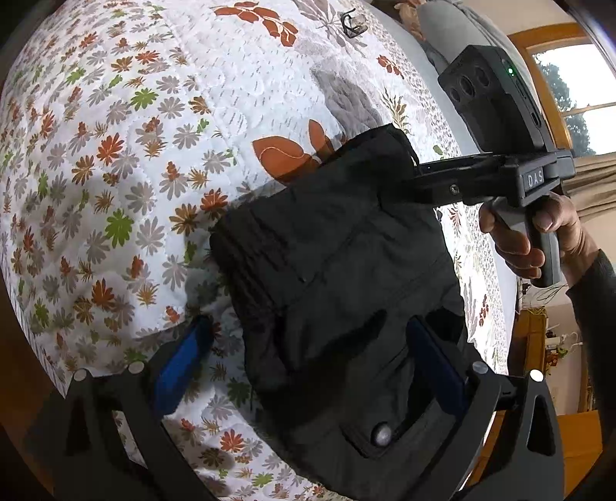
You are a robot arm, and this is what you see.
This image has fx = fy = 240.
Which object has the greater depth, the bed at (238, 89) or the spot at (430, 250)? Answer in a sentence. -> Between the bed at (238, 89) and the spot at (430, 250), the one lying at greater depth is the spot at (430, 250).
Which is nearer to the camera, would you say: the black pants at (330, 269) or the spot at (481, 277)? Answer in a sentence. -> Between the black pants at (330, 269) and the spot at (481, 277), the one that comes first in depth is the black pants at (330, 269).
I'd like to know how much farther the spot at (385, 203) is than the spot at (298, 213) from where the camera is. Answer in a sentence. -> The additional distance from the camera to the spot at (385, 203), beyond the spot at (298, 213), is 3 centimetres.
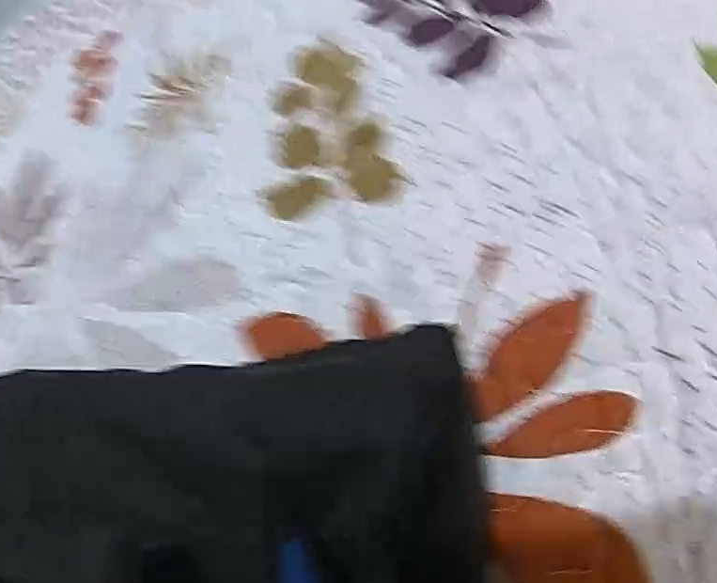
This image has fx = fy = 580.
Which object has the greater depth, the spot at (163, 240) or the spot at (336, 221)? Answer in a sentence. -> Between the spot at (163, 240) and the spot at (336, 221), the one lying at greater depth is the spot at (163, 240).
Which is nearer to the camera, would you say: the spot at (323, 266) or the spot at (50, 247)? Answer in a sentence. -> Between the spot at (323, 266) and the spot at (50, 247), the one that comes first in depth is the spot at (323, 266).
I'd like to know how much farther the spot at (67, 230) is than the spot at (496, 532) from where the camera is. Answer in a sentence. -> The additional distance from the camera to the spot at (67, 230), beyond the spot at (496, 532), is 17 centimetres.
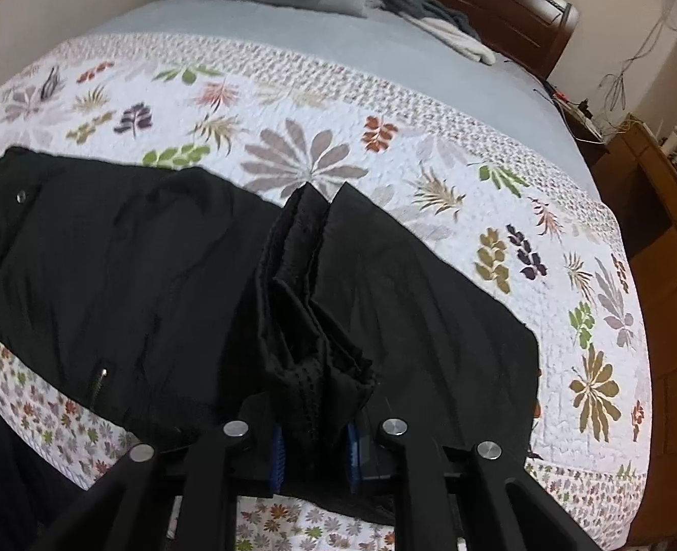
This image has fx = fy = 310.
Which object has the greater depth, the spot at (445, 103) or the spot at (140, 284)? Answer in a sentence. -> Between the spot at (445, 103) and the spot at (140, 284), the one lying at greater depth is the spot at (445, 103).
Which is nearer to the camera, would you say: the spot at (403, 90) or the spot at (172, 66)? Answer in a sentence. -> Between the spot at (403, 90) and the spot at (172, 66), the one that comes first in depth is the spot at (172, 66).
I'd like to know how much farther the pants at (110, 273) is than the spot at (202, 451) from where the camera is. Answer in a sentence. -> The additional distance from the camera to the pants at (110, 273), beyond the spot at (202, 451), is 15 centimetres.
